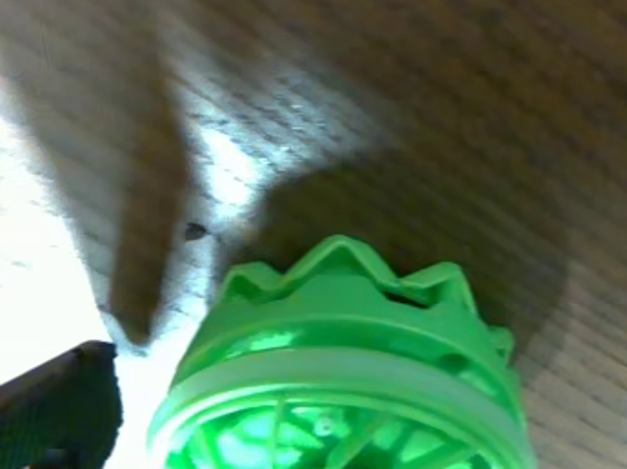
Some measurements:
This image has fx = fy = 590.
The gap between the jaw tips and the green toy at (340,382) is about 0.03 metres.
